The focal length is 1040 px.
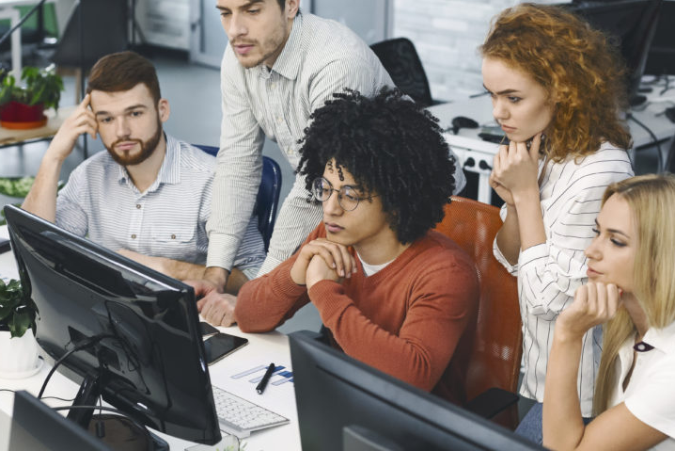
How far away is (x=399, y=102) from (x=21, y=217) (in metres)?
0.77

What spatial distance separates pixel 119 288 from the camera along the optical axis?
1.62 meters

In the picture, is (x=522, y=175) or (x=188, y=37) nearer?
(x=522, y=175)

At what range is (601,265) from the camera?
1757 mm

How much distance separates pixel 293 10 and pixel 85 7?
356cm

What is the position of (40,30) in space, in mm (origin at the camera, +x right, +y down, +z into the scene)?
(-1884, -1236, 6636)

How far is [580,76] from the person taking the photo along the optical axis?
2063mm

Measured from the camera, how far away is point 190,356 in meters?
1.58

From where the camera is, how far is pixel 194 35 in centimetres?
814

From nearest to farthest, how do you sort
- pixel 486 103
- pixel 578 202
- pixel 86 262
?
pixel 86 262
pixel 578 202
pixel 486 103

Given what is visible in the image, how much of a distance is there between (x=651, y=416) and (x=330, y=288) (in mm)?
676

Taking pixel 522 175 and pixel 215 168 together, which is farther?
pixel 215 168

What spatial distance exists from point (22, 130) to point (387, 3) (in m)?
3.27

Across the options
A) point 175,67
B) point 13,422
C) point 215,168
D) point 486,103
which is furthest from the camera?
point 175,67

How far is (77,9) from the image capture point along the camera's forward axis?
18.5 feet

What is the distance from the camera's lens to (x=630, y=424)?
1630 mm

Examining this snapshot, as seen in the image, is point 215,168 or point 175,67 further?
point 175,67

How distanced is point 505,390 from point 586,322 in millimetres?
461

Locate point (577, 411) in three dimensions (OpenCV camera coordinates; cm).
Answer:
(40, 31, 172)

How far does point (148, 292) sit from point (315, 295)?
1.74ft

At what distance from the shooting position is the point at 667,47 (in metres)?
4.63

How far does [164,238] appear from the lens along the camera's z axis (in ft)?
8.94

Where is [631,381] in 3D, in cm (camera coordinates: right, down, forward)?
(50, 27, 177)
